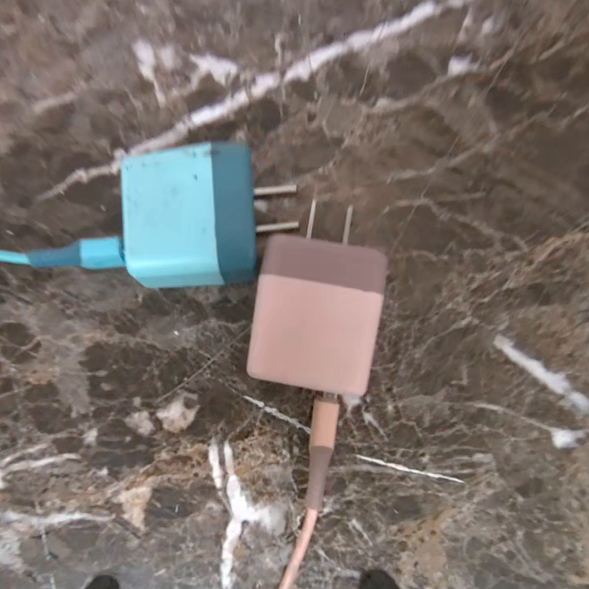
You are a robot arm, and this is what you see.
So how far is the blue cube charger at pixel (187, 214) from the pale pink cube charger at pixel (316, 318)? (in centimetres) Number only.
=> 5.3
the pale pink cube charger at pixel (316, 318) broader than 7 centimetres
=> No.
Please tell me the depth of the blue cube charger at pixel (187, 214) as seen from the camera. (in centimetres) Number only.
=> 13.8
